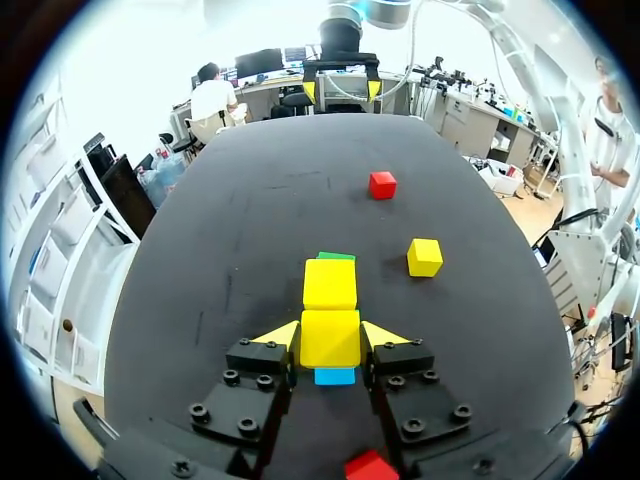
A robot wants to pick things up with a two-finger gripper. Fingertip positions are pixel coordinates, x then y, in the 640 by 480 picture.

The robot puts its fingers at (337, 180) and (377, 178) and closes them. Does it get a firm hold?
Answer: No

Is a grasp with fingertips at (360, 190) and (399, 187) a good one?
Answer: Yes

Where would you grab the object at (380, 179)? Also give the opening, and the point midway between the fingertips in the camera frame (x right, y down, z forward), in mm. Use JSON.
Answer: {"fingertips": [[364, 190], [397, 189]], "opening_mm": 54, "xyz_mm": [79, -84, 307]}

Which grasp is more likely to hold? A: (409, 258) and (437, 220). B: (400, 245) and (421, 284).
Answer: B

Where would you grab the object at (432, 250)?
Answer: [[392, 254], [445, 258]]

